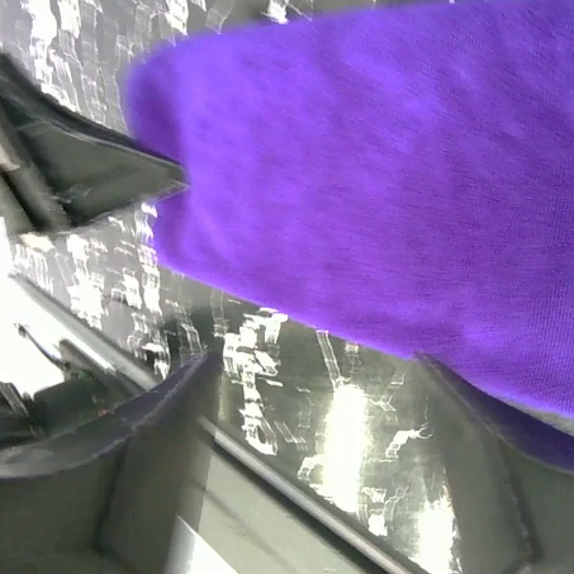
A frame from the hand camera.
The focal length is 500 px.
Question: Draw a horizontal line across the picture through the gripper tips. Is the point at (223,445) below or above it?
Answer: below

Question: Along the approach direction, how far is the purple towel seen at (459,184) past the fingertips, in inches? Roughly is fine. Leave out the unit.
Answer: 3

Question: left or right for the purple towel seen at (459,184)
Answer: right

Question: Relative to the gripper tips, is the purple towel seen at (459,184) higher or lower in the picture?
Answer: higher

